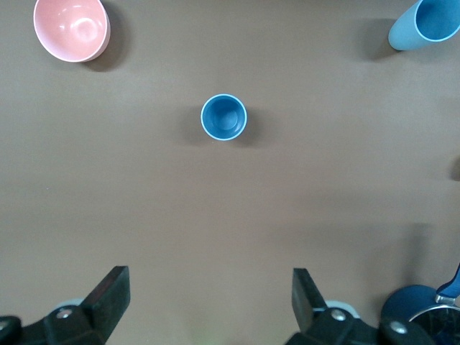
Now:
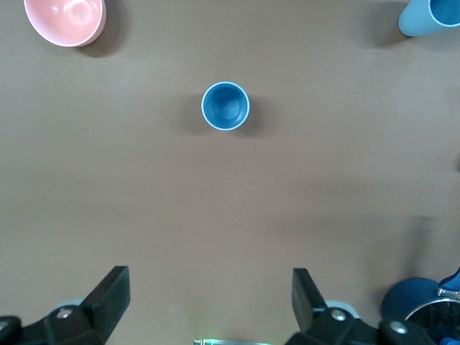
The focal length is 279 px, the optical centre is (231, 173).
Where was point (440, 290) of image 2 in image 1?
[438, 297]
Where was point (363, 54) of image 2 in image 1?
[355, 67]
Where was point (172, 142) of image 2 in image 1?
[173, 152]
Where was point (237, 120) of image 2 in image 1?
[235, 130]
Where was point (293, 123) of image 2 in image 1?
[290, 133]
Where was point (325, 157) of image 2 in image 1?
[321, 165]
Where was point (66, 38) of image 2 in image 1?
[72, 54]
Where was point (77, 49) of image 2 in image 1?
[82, 64]
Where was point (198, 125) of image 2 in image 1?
[197, 136]
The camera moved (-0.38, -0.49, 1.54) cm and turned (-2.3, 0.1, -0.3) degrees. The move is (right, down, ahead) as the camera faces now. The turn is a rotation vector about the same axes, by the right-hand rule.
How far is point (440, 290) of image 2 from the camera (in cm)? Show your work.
Same point in image 1: (438, 297)
Lens distortion: small
Corrected for the turn = (438, 297) rotated by (2.3, -0.1, 0.3) degrees = (433, 285)
Shift in x = 433 - 440 = -7 px, too small to triangulate
Depth by eye ≈ 56.7 cm
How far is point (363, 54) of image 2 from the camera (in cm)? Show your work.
Same point in image 1: (355, 67)
Lens distortion: small
Corrected for the turn = (355, 67) rotated by (2.3, -0.1, 0.3) degrees = (357, 55)
Shift in x = 357 - 363 = -6 px, too small to triangulate
Depth by eye ≈ 53.0 cm
